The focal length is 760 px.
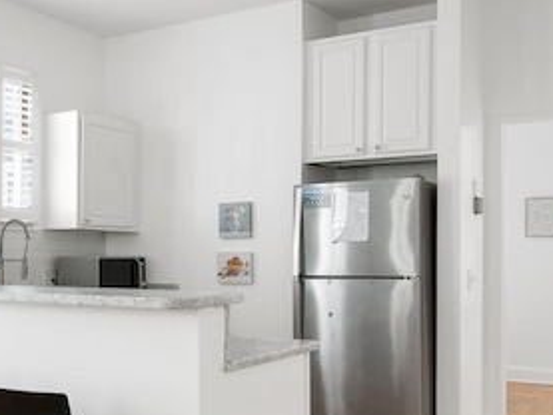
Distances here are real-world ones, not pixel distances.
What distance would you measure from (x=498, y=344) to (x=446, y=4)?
208cm

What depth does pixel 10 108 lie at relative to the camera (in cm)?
481

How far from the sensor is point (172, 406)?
208 cm

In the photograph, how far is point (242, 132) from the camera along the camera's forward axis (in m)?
5.22

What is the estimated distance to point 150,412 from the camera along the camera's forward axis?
2.10 metres

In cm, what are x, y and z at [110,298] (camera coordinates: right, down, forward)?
(-46, 25, 207)

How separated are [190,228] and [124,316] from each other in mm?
3190

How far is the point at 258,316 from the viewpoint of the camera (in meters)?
5.05

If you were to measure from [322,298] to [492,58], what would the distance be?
6.03ft

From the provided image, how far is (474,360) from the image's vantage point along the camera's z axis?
4812mm

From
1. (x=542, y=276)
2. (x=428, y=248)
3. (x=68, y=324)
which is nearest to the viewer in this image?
(x=68, y=324)

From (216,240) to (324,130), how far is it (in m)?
1.04

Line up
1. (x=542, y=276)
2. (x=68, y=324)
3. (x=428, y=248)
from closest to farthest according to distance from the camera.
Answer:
(x=68, y=324), (x=428, y=248), (x=542, y=276)

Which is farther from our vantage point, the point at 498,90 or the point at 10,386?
the point at 498,90

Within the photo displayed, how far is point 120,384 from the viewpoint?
2151mm

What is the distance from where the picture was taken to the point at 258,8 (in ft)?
17.1

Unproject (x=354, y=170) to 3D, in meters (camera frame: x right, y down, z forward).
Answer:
(0.52, -0.25, 5.47)

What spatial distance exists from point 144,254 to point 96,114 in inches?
41.9

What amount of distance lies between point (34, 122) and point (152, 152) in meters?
0.91

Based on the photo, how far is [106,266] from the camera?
16.5 ft

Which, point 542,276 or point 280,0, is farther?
point 542,276

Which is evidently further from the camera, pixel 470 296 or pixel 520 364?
pixel 520 364

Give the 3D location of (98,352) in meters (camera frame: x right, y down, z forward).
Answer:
(-0.53, 0.43, 2.19)
